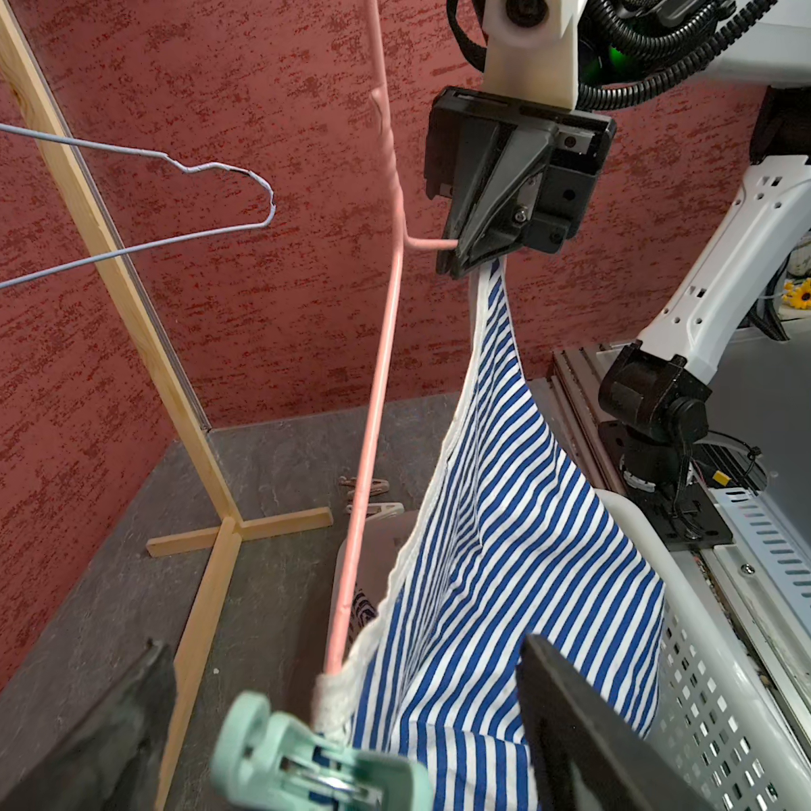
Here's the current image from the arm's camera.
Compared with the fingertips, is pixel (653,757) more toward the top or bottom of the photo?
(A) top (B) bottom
(B) bottom
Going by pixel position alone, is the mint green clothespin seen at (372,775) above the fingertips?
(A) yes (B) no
(B) no
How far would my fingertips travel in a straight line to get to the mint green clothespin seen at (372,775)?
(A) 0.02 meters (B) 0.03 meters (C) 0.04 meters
(A) 0.02 meters
